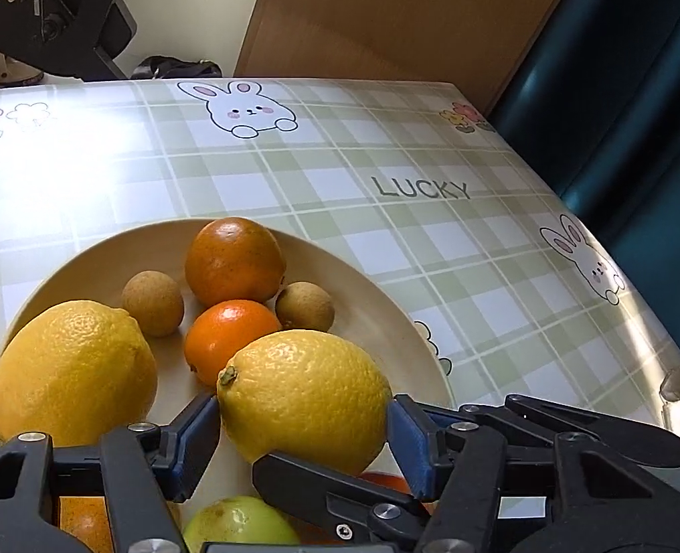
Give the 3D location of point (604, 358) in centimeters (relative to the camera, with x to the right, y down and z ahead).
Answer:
(19.4, 5.8, 32.5)

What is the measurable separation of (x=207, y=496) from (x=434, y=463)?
112 millimetres

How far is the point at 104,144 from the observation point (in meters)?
0.283

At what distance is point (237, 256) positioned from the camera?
20.8 centimetres

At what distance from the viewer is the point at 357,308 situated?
0.249 meters

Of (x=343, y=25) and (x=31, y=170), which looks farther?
(x=343, y=25)

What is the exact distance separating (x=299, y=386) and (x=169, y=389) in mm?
79

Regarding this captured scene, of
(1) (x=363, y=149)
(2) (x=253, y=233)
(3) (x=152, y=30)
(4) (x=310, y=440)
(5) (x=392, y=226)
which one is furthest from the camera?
(3) (x=152, y=30)

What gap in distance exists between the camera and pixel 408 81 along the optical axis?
1.734 ft

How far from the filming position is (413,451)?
0.383 feet

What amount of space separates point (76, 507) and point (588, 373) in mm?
310

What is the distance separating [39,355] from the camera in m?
0.135

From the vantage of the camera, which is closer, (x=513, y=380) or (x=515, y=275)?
(x=513, y=380)

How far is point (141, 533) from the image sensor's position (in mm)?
62

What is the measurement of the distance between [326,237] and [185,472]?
0.213 metres

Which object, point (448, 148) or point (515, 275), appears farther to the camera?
point (448, 148)

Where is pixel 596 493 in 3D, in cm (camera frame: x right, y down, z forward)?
(5.1, 4.1, 8.2)

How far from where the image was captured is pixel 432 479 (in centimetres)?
10.1

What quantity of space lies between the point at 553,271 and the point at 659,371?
12.7 centimetres

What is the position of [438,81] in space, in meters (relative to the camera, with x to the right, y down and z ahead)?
(0.121, -0.235, 0.567)

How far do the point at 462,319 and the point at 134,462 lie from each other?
241 mm

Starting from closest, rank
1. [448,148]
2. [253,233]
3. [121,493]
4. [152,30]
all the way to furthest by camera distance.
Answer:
[121,493], [253,233], [448,148], [152,30]

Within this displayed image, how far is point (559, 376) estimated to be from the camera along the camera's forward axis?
296 millimetres
